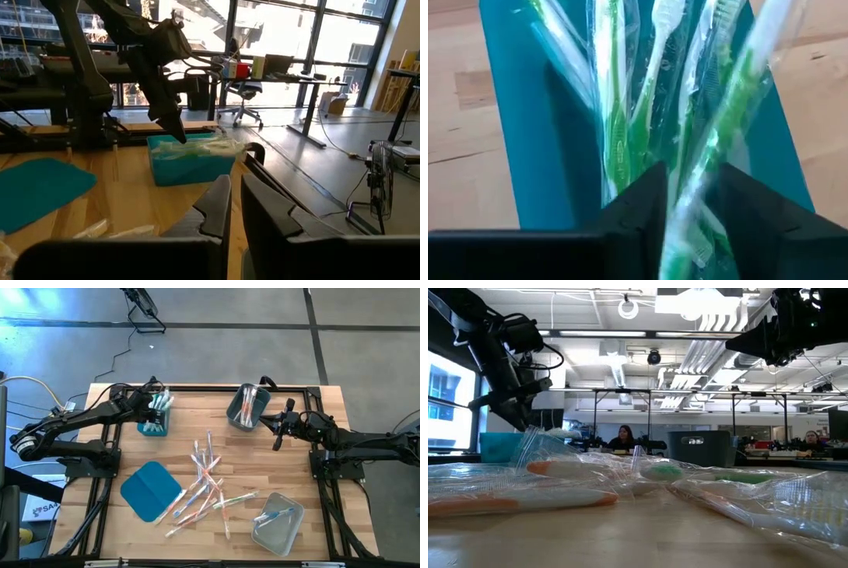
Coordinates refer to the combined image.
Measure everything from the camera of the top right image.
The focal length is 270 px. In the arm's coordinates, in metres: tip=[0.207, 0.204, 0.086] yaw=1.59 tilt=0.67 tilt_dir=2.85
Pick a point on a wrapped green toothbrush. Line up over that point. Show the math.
Wrapped green toothbrush: at (703, 186)
Where the gripper would land: (691, 177)
Error right in the picture ≈ 0.005 m
Error up in the picture ≈ -0.003 m
Picture right, in the arm's axes = (cos(yaw), sin(yaw)) = (cos(1.59), sin(1.59)) = (-0.019, 1.000)
Picture up, in the arm's axes = (-sin(yaw), cos(yaw)) = (-1.000, -0.019)
Move = error right × picture right + error up × picture up = 0.005 × (-0.019, 1.000) + (-0.003) × (-1.000, -0.019) = (0.003, 0.005) m
Goal = tip + move = (0.207, 0.204) + (0.003, 0.005) = (0.210, 0.209) m
Distance to move = √(0.003² + 0.005²) = 0.006 m
Lined up before moving (within 0.02 m)? 0.006 < 0.02, so yes
